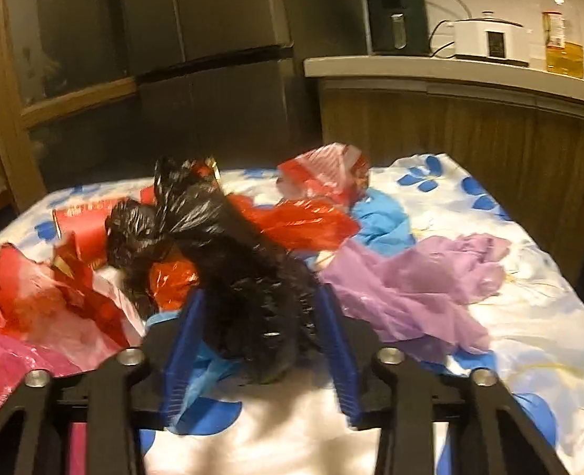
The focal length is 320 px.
In the real scene, the surface at (143, 89) and the surface at (186, 48) are separated by 33.4 cm, point to point.
In the real scene, the surface at (92, 109) and the surface at (354, 297) are separated by 130.3 cm, point to point.
In the real scene, the surface at (419, 342) and the surface at (324, 247) are separated by 9.0 cm, point to point.
Of the two, the surface at (143, 89) and the surface at (419, 342), the one nearest the camera is the surface at (419, 342).
Of the surface at (186, 48) and the surface at (354, 297), the one with the larger depth is the surface at (186, 48).
The surface at (92, 109) lies at roughly 103.9 cm from the camera.
Comparing how far the surface at (324, 247) and the surface at (79, 302) are from the camera, the nearer is the surface at (79, 302).
